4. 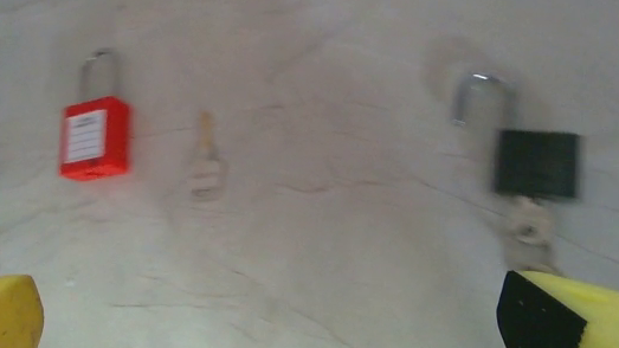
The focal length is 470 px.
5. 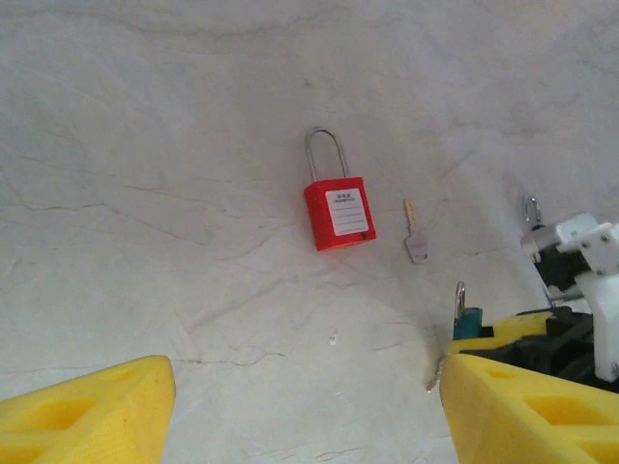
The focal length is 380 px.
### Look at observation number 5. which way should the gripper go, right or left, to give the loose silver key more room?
left

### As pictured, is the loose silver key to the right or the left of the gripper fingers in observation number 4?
left

